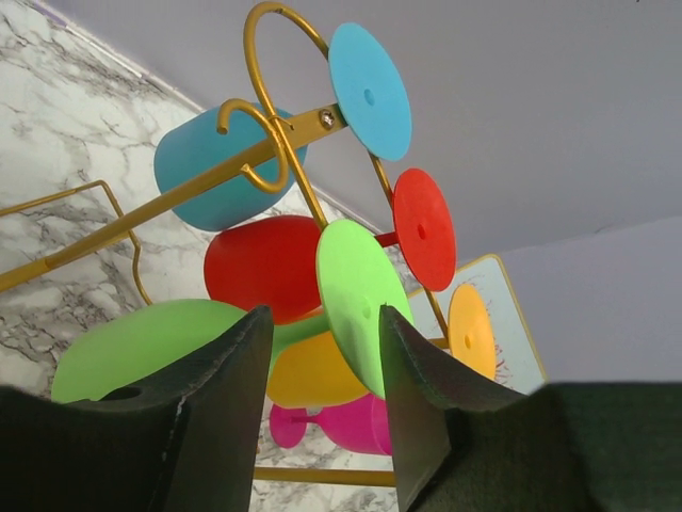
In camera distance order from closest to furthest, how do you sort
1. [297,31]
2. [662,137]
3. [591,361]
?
[297,31]
[662,137]
[591,361]

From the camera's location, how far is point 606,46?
0.453m

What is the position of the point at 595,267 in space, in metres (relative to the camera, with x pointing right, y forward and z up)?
(0.561, 0.927, -0.013)

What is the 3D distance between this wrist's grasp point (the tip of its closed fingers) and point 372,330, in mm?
25

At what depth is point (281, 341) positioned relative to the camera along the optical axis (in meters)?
0.184

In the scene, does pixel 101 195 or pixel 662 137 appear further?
pixel 662 137

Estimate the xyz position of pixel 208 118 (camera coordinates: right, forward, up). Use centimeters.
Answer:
(-9.0, 27.5, 9.4)

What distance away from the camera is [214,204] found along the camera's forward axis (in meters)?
0.287

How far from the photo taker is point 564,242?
977 millimetres

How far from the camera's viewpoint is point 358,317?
15.8 cm

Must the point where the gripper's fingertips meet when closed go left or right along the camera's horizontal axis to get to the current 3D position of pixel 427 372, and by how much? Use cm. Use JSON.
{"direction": "right", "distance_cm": 2.4}

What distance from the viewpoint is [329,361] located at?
30.8 centimetres

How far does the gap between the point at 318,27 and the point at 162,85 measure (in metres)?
0.221

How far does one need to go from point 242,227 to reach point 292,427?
0.378 m

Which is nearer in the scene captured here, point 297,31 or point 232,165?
point 232,165

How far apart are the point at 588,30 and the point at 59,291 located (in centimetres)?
59.2

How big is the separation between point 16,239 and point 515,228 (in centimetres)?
86.9

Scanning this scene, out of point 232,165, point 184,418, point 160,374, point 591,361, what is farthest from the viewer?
point 591,361

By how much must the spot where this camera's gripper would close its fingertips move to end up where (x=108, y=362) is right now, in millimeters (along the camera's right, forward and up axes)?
(-99, 36, -26)

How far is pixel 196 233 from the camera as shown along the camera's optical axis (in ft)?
1.721

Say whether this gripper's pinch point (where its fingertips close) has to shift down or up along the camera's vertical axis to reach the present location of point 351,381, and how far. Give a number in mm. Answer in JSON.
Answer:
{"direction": "down", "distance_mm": 70}

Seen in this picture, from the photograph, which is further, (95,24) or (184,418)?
(95,24)

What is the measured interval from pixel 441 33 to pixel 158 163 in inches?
13.25

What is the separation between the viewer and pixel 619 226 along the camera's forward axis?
35.32 inches

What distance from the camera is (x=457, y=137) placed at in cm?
62.3

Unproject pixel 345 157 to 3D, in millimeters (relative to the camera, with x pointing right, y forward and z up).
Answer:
(2, 683, 170)

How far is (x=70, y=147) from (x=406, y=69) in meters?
0.381
